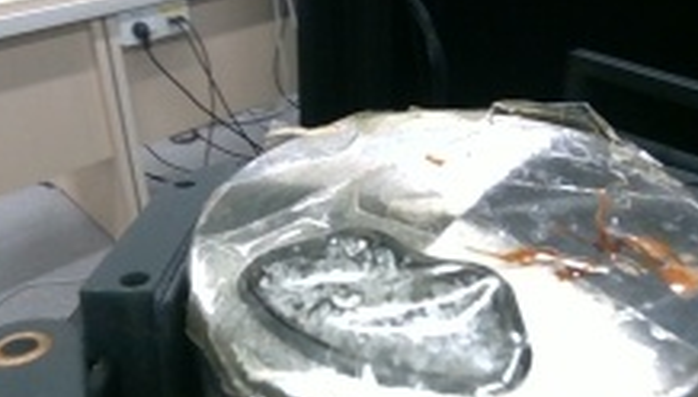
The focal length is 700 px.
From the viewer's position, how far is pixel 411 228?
8.2cm

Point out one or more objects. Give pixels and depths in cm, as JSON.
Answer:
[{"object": "foil lid", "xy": [465, 305], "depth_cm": 7.1}]

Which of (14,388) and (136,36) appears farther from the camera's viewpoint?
(136,36)

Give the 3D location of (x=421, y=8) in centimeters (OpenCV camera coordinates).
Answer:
(14.0, -37.1, 133.2)

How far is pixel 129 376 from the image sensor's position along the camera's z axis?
77mm

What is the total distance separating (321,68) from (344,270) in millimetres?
1373

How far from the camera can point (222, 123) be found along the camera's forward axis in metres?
1.774

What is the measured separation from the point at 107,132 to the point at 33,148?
0.163m

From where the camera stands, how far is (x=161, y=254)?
0.271ft

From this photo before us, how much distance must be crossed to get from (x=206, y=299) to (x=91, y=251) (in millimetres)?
1929

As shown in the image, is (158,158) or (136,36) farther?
(158,158)

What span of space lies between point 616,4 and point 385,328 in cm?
121.4

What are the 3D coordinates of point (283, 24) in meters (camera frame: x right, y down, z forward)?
(-0.166, -0.445, 1.759)

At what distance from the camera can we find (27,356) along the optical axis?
7.0cm

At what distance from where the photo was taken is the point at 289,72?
1811 millimetres

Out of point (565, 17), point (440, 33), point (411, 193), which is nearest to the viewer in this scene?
point (411, 193)

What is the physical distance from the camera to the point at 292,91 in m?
1.834

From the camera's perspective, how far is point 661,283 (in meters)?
0.074
